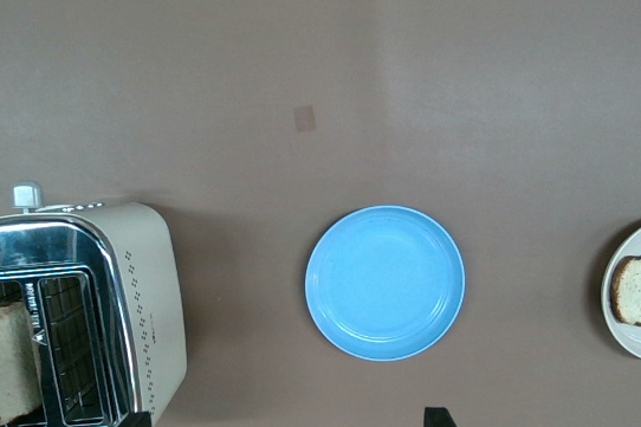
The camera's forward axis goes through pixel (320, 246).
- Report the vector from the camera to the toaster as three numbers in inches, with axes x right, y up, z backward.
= (-9.5, -2.8, -16.3)
